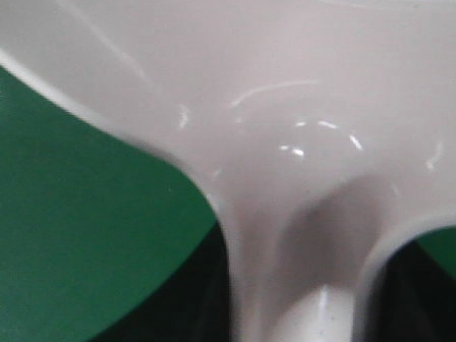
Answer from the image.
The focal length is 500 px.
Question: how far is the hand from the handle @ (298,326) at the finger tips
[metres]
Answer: around 0.020 m

